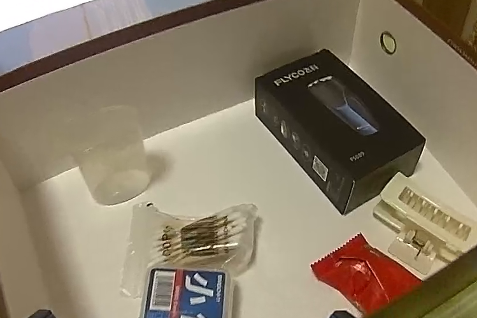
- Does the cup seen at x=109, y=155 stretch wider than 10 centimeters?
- nope
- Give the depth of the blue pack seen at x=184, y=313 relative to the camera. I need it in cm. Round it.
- 29 centimeters
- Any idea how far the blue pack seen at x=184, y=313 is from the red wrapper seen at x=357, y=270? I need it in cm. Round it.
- 12 centimeters
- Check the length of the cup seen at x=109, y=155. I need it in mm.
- 75 millimeters
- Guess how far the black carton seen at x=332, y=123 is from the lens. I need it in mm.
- 347 millimeters
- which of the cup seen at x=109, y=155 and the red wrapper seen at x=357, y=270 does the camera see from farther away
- the cup
